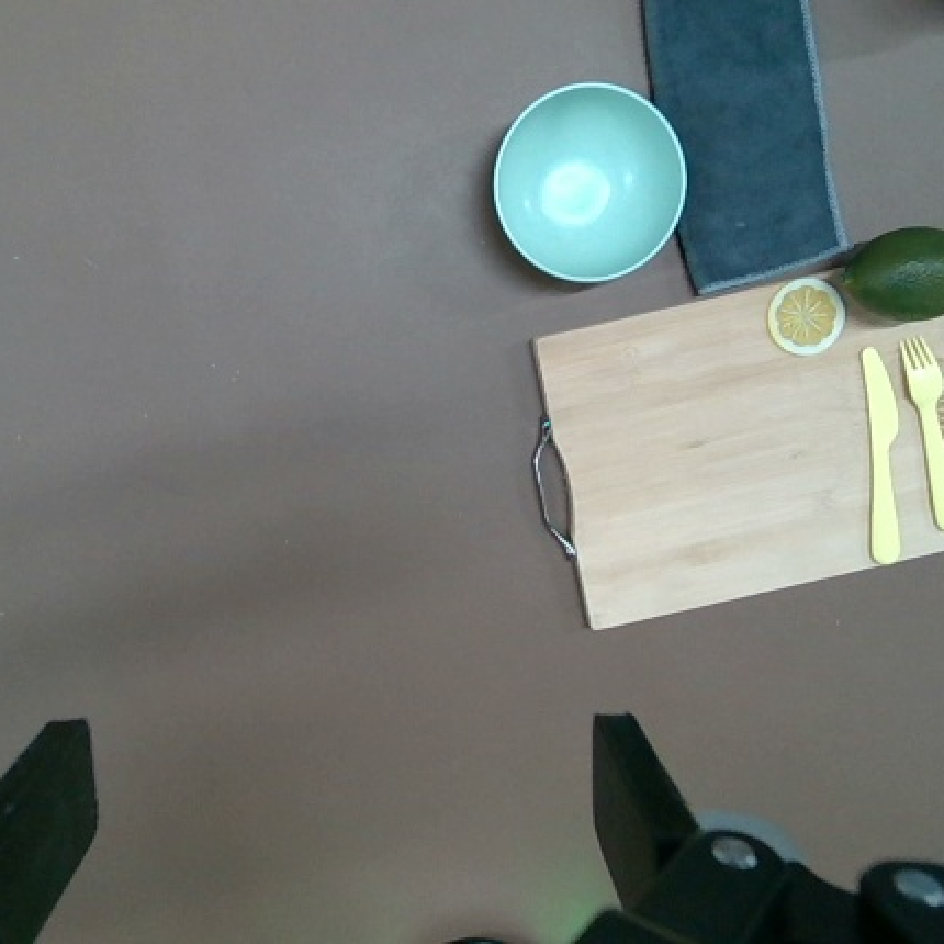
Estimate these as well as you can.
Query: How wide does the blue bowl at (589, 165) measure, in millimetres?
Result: Approx. 132 mm.
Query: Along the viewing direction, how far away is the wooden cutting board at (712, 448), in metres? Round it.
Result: Approx. 0.65 m.
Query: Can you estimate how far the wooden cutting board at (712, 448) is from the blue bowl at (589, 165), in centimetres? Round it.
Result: Approx. 23 cm.
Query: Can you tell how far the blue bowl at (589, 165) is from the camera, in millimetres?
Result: Approx. 616 mm.
